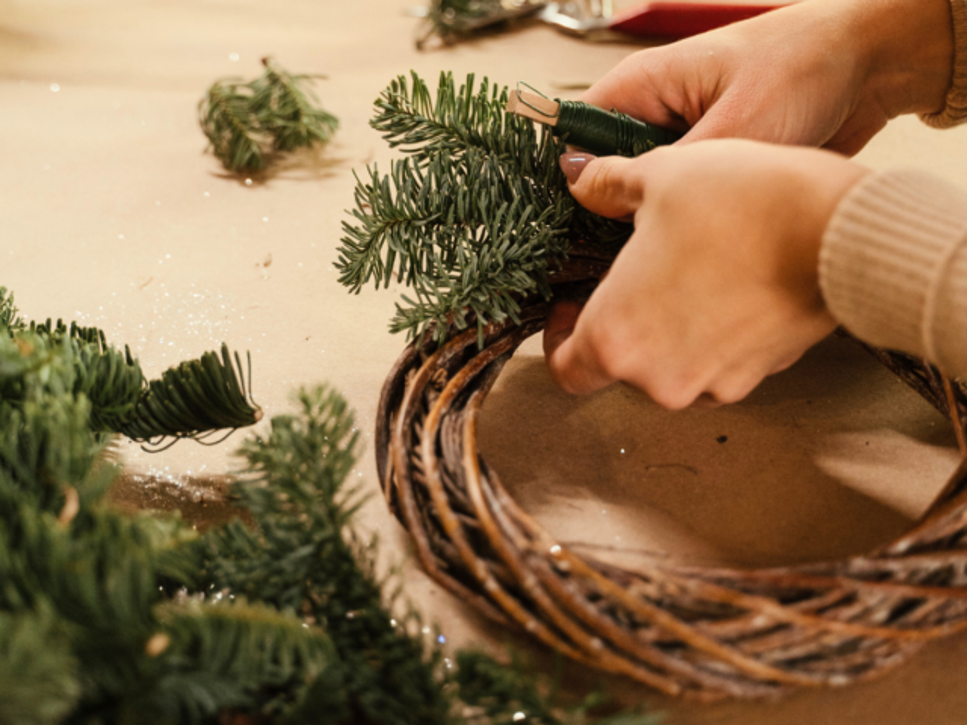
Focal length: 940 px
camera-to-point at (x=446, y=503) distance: 0.243 metres
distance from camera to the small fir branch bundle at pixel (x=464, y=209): 0.291 metres
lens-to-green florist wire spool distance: 0.294 metres
